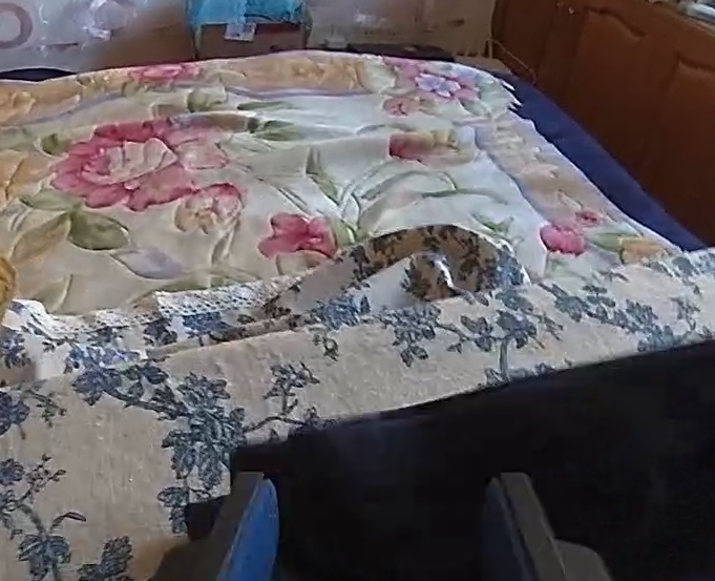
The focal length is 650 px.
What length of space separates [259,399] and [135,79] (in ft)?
3.33

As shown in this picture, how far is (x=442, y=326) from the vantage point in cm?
27.7

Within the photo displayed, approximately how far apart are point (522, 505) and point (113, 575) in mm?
144

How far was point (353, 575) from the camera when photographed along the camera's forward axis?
0.18m

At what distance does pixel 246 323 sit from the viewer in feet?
2.03

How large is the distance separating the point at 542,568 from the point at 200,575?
0.05 m

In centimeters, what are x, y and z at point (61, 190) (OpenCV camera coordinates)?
(-39.9, -14.0, 81.1)

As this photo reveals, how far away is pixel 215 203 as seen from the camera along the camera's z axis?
819 mm

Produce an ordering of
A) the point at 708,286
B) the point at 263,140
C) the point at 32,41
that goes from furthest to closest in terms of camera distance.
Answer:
1. the point at 32,41
2. the point at 263,140
3. the point at 708,286

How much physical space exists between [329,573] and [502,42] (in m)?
2.13

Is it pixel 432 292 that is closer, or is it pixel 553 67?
pixel 432 292

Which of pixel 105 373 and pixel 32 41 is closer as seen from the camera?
pixel 105 373

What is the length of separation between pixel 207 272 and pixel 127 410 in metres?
0.49

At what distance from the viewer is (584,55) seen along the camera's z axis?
1712mm

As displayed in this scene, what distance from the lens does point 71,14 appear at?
61.30 inches

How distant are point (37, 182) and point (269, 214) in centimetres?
34.2

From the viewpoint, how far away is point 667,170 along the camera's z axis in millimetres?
1508

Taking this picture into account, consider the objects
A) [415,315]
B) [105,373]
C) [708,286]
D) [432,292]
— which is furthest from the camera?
[432,292]

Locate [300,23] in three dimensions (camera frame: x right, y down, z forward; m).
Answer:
(-0.158, -0.733, 1.681)

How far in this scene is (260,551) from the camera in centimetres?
9.8

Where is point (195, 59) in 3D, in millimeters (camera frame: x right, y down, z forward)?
(-427, -613, 1612)

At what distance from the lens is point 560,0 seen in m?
1.75

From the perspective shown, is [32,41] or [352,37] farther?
[352,37]
